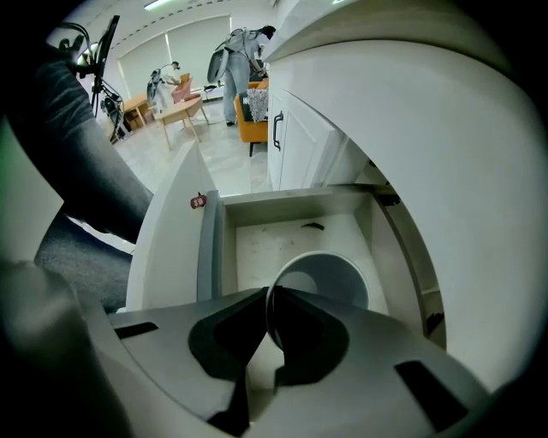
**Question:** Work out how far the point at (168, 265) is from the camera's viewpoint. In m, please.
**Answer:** 0.061 m.

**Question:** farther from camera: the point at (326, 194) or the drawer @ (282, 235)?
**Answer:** The drawer @ (282, 235).

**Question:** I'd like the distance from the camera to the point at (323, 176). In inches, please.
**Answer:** 7.0 in.

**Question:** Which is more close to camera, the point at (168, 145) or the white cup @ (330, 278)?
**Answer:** The white cup @ (330, 278).

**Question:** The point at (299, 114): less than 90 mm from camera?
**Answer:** No.

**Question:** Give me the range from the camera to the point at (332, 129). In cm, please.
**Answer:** 11.8 cm.

